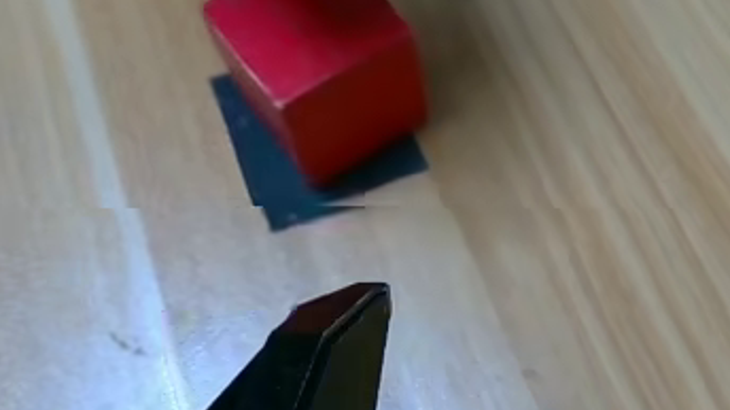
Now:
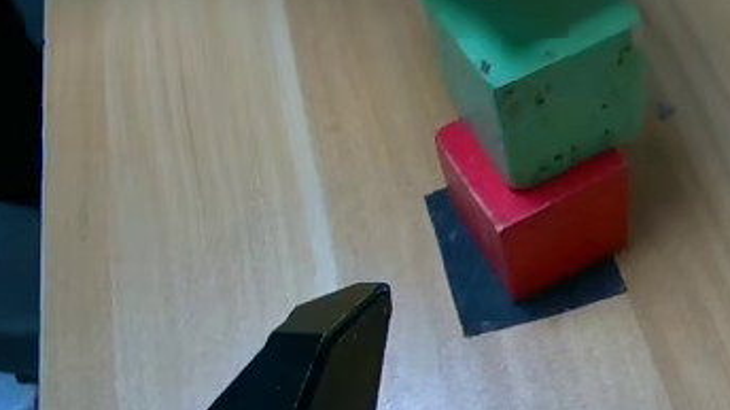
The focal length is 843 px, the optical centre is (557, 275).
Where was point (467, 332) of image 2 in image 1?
[273, 227]
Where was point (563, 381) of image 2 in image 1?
[369, 266]
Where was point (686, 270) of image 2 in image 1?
[492, 147]
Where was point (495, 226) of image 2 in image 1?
[274, 101]
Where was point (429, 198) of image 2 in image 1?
[215, 82]
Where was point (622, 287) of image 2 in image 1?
[423, 165]
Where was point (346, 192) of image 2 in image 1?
[120, 78]
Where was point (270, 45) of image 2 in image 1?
out of view
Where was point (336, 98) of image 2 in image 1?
out of view
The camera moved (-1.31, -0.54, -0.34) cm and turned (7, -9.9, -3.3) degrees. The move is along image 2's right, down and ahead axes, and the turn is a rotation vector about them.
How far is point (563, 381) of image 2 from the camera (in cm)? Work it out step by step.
Same point in image 1: (369, 266)
Lens distortion: small
Corrected for the turn = (369, 266) rotated by (-7, 9.9, 3.3) degrees = (515, 362)
Disparity in x = 515 - 563 = -48 px
Pixels from centre = 515 - 557 = -42 px
Depth = (focal length × move right - pixels from centre × move ahead) / disparity = (843 × (-1.31) - (-42) × (-0.34)) / (-48) = (-1104.33 - 14.28) / (-48) = -1118.61 / (-48) = 23.3 cm
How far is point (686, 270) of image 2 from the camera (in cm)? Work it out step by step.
Same point in image 1: (492, 147)
Lens distortion: small
Corrected for the turn = (492, 147) rotated by (-7, 9.9, 3.3) degrees = (643, 252)
Disparity in x = 643 - 686 = -43 px
Pixels from centre = 643 - 557 = 86 px
Depth = (focal length × move right - pixels from centre × move ahead) / disparity = (843 × (-1.31) - 86 × (-0.34)) / (-43) = (-1104.33 - (-29.24)) / (-43) = -1075.09 / (-43) = 25.0 cm
